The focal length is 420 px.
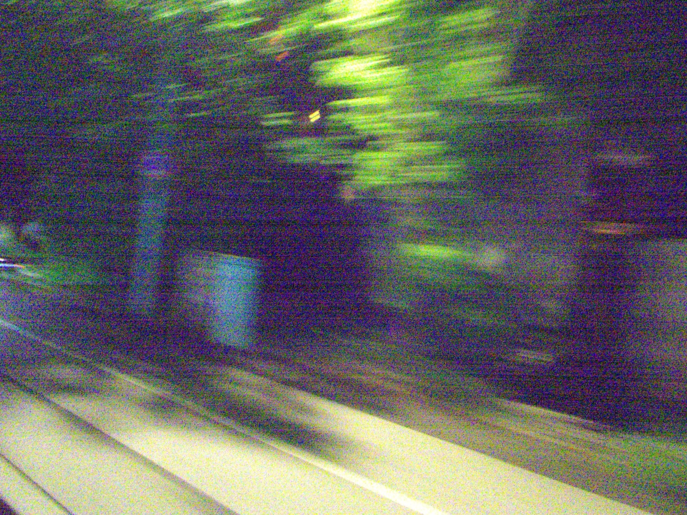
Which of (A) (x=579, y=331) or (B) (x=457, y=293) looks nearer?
(B) (x=457, y=293)

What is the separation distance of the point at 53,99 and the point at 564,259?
13.3 meters

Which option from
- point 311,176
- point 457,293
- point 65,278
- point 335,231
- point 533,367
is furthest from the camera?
point 335,231

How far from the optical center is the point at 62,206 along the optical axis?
24.8ft

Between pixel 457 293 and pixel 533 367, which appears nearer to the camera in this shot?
pixel 457 293

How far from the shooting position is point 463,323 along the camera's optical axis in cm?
506

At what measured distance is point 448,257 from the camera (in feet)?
17.1

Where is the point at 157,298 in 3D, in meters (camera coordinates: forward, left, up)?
(7.21, 3.14, -0.66)

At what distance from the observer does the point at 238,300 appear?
17.8ft

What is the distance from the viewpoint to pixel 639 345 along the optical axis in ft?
18.2

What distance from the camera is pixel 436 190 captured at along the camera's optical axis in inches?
212

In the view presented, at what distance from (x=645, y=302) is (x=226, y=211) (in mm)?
7157

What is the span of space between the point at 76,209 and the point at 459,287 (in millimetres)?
6318

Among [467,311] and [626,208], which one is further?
[626,208]

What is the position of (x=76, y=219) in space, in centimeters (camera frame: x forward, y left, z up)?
(738, 458, 62)

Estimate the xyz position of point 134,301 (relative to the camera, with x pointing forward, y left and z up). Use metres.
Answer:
(6.91, 3.38, -0.70)

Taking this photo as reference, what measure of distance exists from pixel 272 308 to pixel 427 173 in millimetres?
5573

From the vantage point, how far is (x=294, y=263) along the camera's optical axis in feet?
45.0

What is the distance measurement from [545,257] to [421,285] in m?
9.79

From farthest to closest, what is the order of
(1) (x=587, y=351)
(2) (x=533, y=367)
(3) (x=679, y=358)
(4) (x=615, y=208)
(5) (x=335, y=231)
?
(4) (x=615, y=208) → (5) (x=335, y=231) → (2) (x=533, y=367) → (1) (x=587, y=351) → (3) (x=679, y=358)

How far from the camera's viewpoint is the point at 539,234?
13.6 metres

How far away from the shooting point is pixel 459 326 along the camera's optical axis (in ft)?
16.9

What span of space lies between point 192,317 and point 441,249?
335 cm
